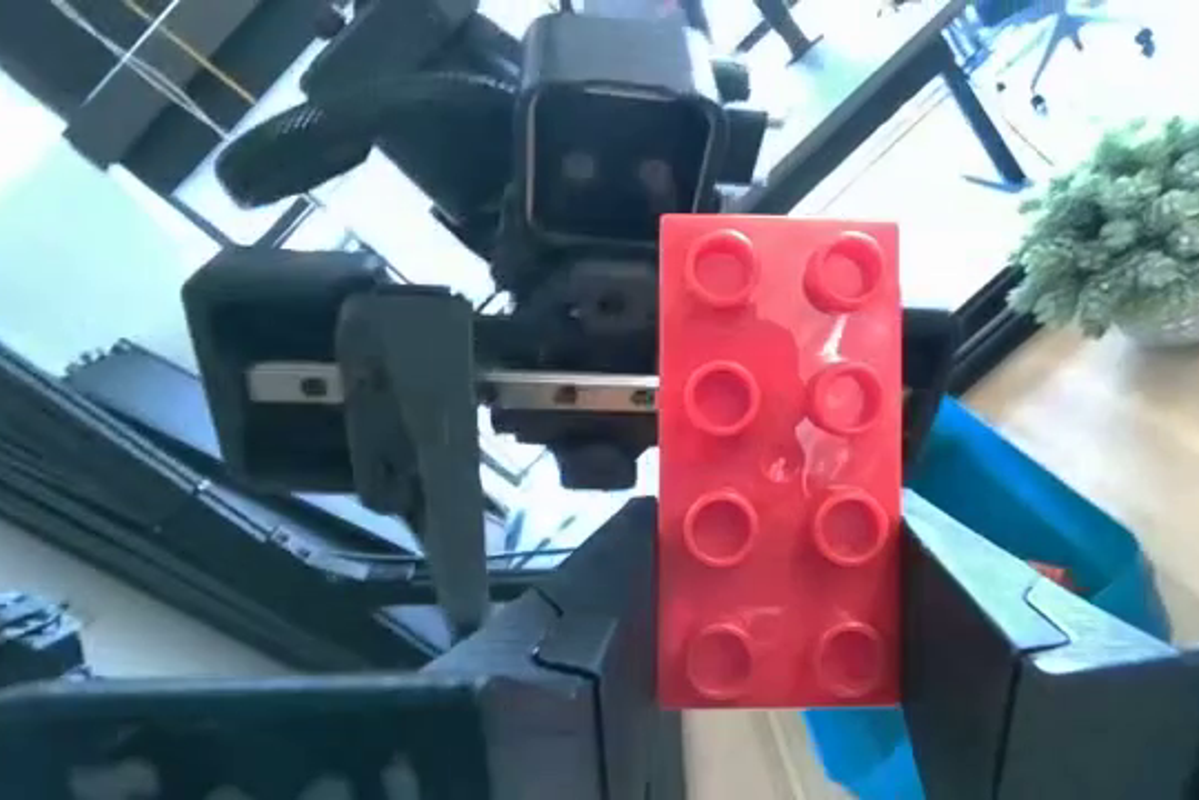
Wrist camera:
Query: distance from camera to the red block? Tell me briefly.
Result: 9.4 cm or so.
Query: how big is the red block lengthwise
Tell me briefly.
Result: Approximately 6.4 cm.
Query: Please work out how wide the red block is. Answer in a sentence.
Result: I'd say 3.1 cm.
